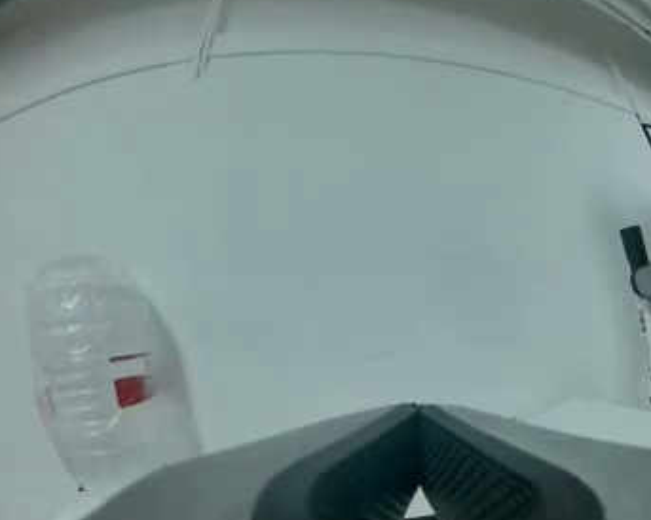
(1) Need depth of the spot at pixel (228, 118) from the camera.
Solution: 0.847 m
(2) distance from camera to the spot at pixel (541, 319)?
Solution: 0.717 m
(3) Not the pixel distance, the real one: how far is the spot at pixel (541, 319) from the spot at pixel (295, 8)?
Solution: 1.496 m
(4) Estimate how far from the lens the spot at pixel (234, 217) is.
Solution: 0.780 m
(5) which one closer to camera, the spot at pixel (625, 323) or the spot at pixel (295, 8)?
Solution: the spot at pixel (625, 323)
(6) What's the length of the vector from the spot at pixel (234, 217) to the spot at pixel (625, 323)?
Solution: 1.438 m
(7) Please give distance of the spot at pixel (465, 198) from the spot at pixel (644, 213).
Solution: 1.068 m
